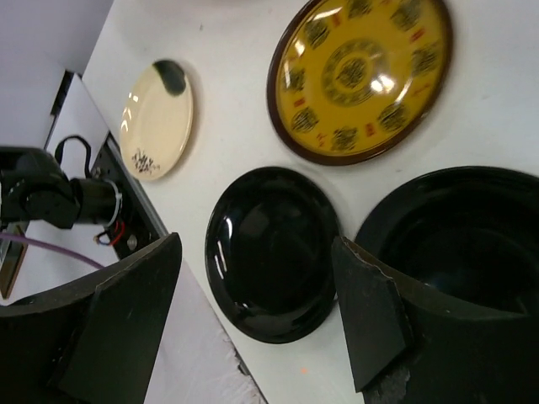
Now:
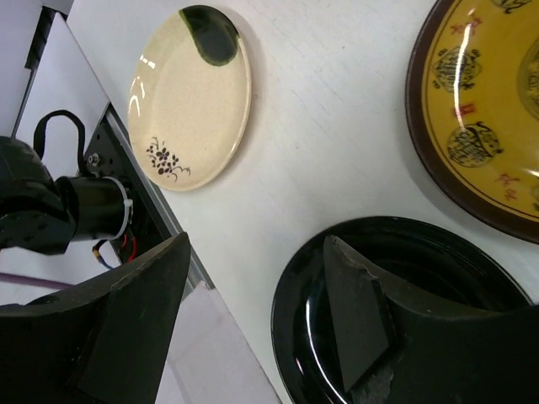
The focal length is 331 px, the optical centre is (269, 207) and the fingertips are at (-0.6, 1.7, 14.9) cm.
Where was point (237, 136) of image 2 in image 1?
[184, 138]
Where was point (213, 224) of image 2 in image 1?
[174, 199]
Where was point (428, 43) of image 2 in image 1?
[277, 68]
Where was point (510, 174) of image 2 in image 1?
[322, 133]
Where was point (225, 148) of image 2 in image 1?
[178, 147]
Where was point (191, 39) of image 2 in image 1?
[160, 81]
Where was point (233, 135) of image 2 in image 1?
[182, 138]
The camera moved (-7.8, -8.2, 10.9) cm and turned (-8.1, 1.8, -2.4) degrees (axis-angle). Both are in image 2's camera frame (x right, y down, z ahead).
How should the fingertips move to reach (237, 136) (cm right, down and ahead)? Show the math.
Same point in image 1: (184, 138)
Lens distortion: small
Without the rotation = (184, 138) rotated by (8.1, -1.8, 2.4) degrees = (173, 83)
Shift in x = 173 - 237 = -64 px
Pixels from centre = 173 - 269 = -96 px
Depth = (focal length * move right - pixels from centre * move ahead) / shift = (331 * (-7.8) - (-96) * 10.9) / (-64) = (-2581.8 - (-1046.4)) / (-64) = -1535.4 / (-64) = 24.0 cm
Right of the camera = (x - centre x) * depth / focal length = (237 - 269) * 24.0 / 331 = -2.3 cm
Down from the camera = (y - centre y) * depth / focal length = (136 - 207) * 24.0 / 331 = -5.1 cm
From the fingertips = (right, down, depth) - fingertips = (-2.3, -5.1, 24.0) - (-0.6, 1.7, 14.9) = (-1.7, -6.8, 9.1) cm
Between the fingers? no
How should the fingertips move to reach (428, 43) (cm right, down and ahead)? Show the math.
Same point in image 1: (277, 68)
Lens distortion: small
Without the rotation = (277, 68) rotated by (8.1, -1.8, 2.4) degrees = (274, 9)
Shift in x = 274 - 428 = -154 px
Pixels from centre = 274 - 269 = 5 px
Depth = (focal length * move right - pixels from centre * move ahead) / shift = (331 * (-7.8) - 5 * 10.9) / (-154) = (-2581.8 - 54.5) / (-154) = -2636.3 / (-154) = 17.1 cm
Right of the camera ≈ 8.3 cm
Down from the camera ≈ -8.6 cm
From the fingertips = (right, down, depth) - fingertips = (8.3, -8.6, 17.1) - (-0.6, 1.7, 14.9) = (8.9, -10.3, 2.2) cm
Between the fingers? no
